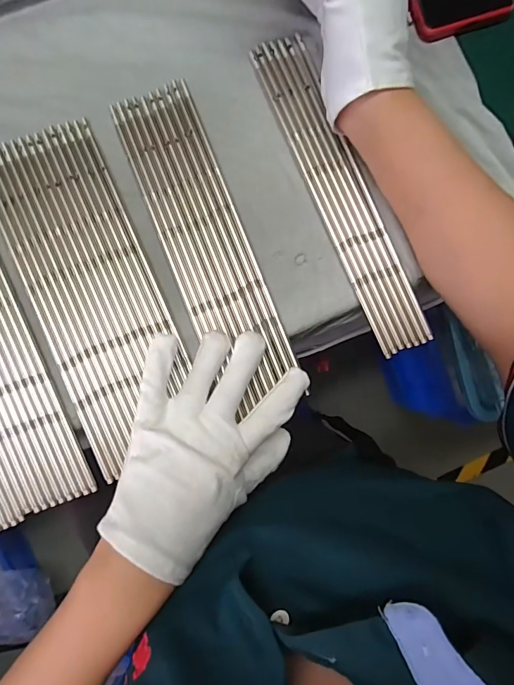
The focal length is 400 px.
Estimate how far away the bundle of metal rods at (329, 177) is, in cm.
30.5
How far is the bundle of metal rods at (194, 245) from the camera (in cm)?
30.0
